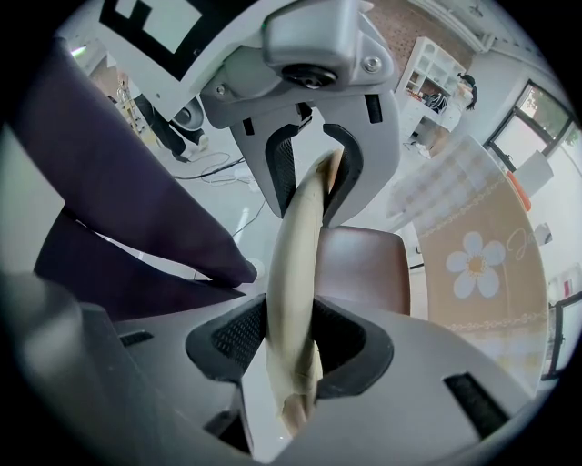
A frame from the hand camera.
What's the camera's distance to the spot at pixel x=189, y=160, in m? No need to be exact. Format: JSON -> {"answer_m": 1.07}
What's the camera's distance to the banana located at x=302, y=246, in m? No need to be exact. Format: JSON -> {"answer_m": 0.10}
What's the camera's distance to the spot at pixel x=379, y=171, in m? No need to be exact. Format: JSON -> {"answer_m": 0.07}
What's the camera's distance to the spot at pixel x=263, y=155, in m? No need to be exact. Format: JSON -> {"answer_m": 0.08}
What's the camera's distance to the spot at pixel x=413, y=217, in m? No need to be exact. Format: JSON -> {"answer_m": 0.47}
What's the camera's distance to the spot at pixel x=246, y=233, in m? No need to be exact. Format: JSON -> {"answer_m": 0.82}
